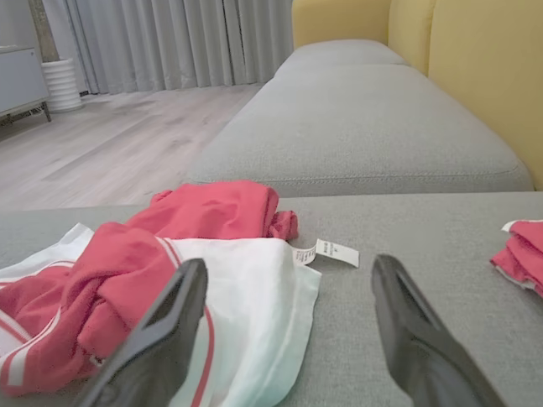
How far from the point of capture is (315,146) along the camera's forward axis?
67.3cm

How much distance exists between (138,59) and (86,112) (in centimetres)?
82.9

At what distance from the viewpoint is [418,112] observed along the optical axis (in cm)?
79.0

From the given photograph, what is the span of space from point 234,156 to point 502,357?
0.53m

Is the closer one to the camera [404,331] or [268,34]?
[404,331]

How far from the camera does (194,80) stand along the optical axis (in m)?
3.66

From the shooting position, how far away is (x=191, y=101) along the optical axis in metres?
3.05

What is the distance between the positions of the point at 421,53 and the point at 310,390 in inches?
61.40

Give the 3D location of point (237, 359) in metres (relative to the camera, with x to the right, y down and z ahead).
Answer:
(-0.018, 0.081, 0.209)

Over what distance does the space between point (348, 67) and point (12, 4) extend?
2.80 metres

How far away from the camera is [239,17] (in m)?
3.42

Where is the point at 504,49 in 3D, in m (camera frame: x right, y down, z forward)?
(0.433, -0.286, 0.773)

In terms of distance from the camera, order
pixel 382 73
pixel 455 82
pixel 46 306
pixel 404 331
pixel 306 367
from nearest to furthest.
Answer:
pixel 404 331, pixel 306 367, pixel 46 306, pixel 455 82, pixel 382 73

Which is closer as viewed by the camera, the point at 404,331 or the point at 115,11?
the point at 404,331

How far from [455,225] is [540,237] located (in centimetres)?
9.5

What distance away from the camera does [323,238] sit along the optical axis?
34.5 cm

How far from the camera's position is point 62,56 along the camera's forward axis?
137.23 inches

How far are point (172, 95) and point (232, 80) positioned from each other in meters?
0.54

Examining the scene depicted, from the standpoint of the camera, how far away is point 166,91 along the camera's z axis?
3585mm

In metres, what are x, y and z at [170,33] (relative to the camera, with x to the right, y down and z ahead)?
(-0.825, -1.394, 3.538)

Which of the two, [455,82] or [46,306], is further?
[455,82]

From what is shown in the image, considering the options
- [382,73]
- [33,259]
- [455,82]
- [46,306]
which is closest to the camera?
[46,306]

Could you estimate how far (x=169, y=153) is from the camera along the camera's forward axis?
194.8cm
